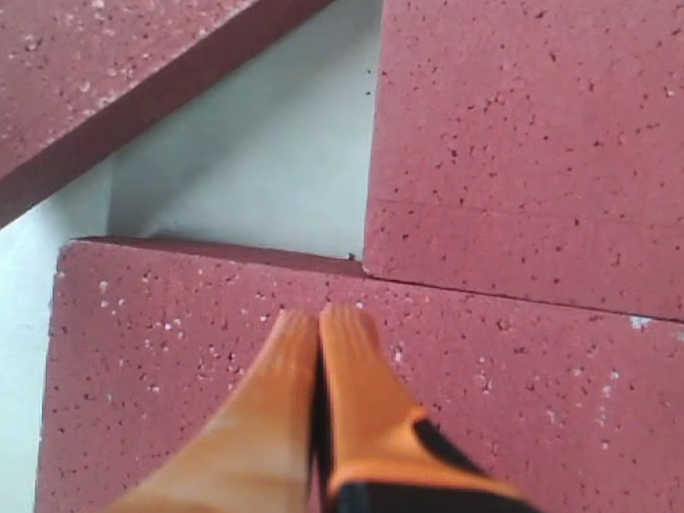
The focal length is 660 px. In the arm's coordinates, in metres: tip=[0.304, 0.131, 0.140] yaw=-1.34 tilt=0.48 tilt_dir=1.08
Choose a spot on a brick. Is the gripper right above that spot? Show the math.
Brick: pixel (65, 15)
Where the gripper would land: (431, 267)
Offset right in the image ≈ -0.129 m
Offset up in the image ≈ 0.083 m
Image right, in the arm's axes = (cos(yaw), sin(yaw)) = (cos(-1.34), sin(-1.34)) = (0.229, -0.973)
Image up, in the arm's axes = (-sin(yaw), cos(yaw)) = (0.973, 0.229)
Move = offset right × image right + offset up × image up = -0.129 × (0.229, -0.973) + 0.083 × (0.973, 0.229) = (0.051, 0.145) m
Goal = tip + move = (0.304, 0.131) + (0.051, 0.145) = (0.355, 0.276) m
Length of the move = √(0.051² + 0.145²) = 0.154 m
Lined up (within 0.02 m)? 0.154 ≥ 0.02, so no
